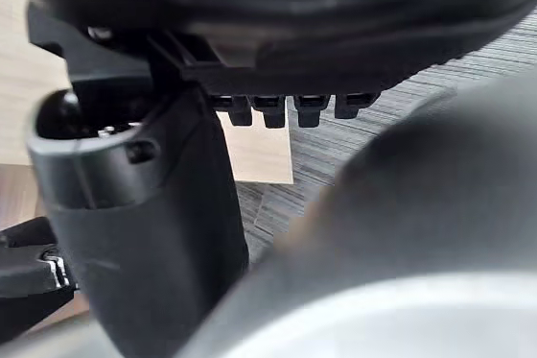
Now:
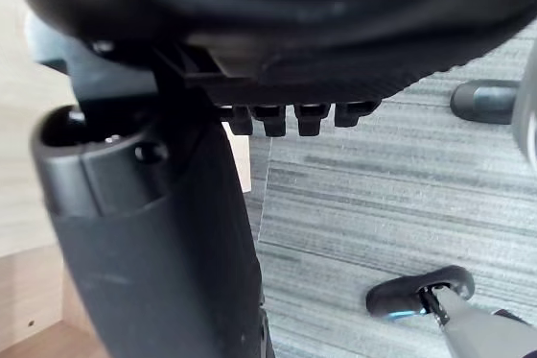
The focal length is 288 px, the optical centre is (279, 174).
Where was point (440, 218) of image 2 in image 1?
hidden
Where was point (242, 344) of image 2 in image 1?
on the gripper
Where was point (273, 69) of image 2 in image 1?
on the gripper
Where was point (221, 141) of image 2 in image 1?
on the gripper
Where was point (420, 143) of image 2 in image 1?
hidden
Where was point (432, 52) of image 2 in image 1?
on the gripper
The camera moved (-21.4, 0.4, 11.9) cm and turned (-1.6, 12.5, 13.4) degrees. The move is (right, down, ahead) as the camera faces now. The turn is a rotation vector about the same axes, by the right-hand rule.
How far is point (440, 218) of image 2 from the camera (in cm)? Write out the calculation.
Same point in image 1: hidden, so can't triangulate
Depth ≈ 52.4 cm
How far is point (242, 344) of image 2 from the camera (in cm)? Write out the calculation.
Same point in image 1: it moves with the camera, so can't triangulate
Depth ≈ 6.5 cm
